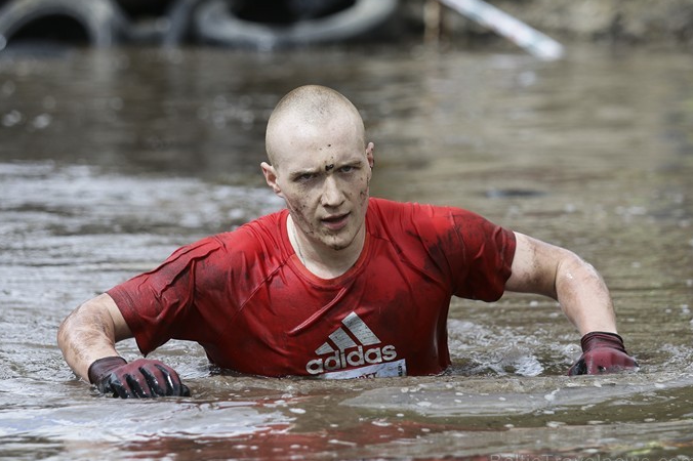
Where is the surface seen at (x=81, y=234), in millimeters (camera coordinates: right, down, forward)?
(-1468, 20, 6958)

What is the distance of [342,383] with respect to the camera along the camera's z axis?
3.94m

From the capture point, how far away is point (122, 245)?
21.8 ft

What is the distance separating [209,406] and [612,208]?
14.3 feet

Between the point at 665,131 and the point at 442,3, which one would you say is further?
the point at 442,3

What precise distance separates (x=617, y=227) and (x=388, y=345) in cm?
313

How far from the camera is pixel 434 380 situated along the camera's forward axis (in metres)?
3.92

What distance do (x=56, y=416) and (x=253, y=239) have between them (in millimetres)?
919

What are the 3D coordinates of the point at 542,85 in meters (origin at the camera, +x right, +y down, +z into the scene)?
(2.16, -1.59, 13.81)

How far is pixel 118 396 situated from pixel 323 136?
99 centimetres

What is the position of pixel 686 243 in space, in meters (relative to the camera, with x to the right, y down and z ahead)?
(1.75, 0.07, 6.50)

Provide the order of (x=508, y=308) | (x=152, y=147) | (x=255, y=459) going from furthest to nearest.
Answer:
(x=152, y=147)
(x=508, y=308)
(x=255, y=459)

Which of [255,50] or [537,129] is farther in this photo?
[255,50]

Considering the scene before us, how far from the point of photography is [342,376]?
4100mm

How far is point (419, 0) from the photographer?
813 inches

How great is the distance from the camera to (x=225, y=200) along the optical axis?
784 centimetres

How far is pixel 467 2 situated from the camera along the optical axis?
1863 cm

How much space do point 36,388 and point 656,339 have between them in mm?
2357

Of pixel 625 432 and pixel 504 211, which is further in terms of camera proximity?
pixel 504 211

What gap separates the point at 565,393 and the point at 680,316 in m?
1.76

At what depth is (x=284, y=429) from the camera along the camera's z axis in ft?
11.1

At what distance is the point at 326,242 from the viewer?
3908 mm

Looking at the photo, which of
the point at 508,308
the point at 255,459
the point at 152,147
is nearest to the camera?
the point at 255,459
